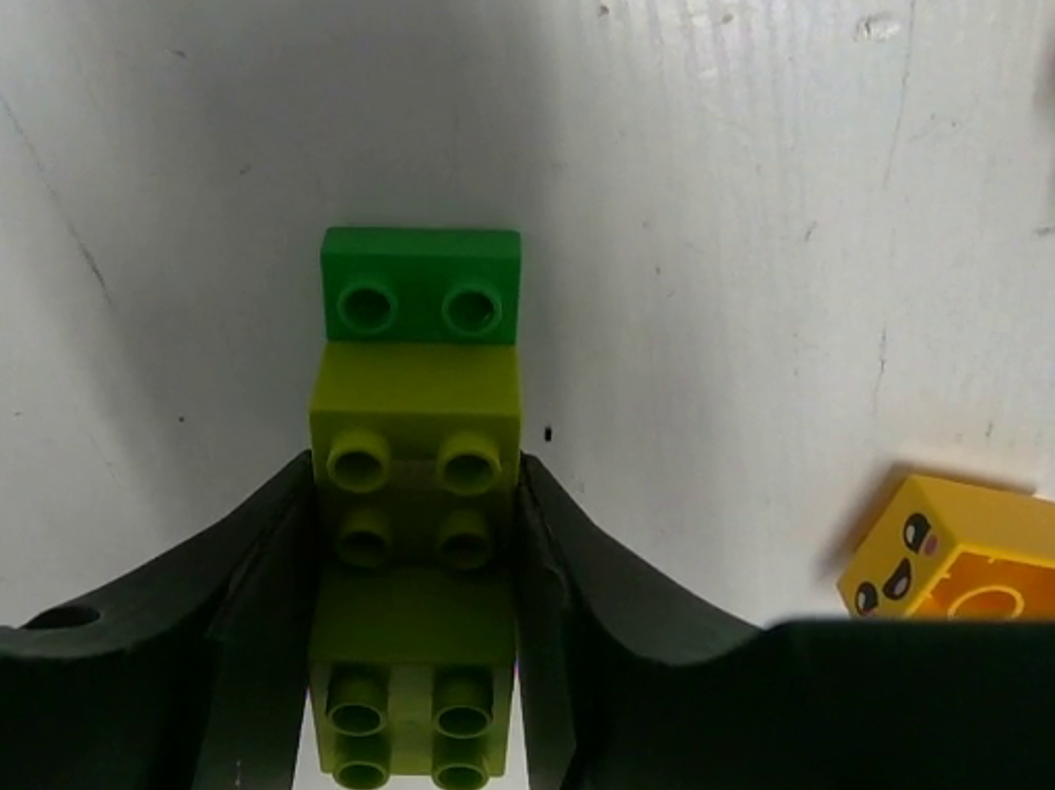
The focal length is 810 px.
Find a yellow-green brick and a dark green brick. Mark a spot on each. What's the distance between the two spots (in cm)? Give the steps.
Yellow-green brick: pixel (395, 403), depth ≈ 11.8 cm
Dark green brick: pixel (399, 287), depth ≈ 12.4 cm
Offset across the image ≈ 1.7 cm
Depth offset = 12.4 - 11.8 = 0.6 cm
Total distance = √(offset across the image² + depth offset²) = √(1.7² + 0.6²) = 1.8 cm
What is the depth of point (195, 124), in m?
0.12
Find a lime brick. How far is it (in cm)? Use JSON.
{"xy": [413, 644], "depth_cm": 12.5}
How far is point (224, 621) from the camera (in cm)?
7.6
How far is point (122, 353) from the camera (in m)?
0.15
